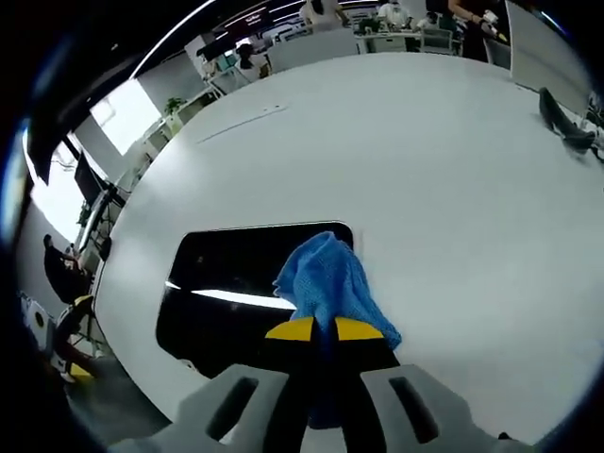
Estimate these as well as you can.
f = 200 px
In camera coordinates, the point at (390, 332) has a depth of 105 mm.
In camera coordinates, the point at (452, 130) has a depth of 206 mm.
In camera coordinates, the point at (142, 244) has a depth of 293 mm.
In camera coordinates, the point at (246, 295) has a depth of 161 mm.
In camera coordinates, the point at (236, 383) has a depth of 48 mm.
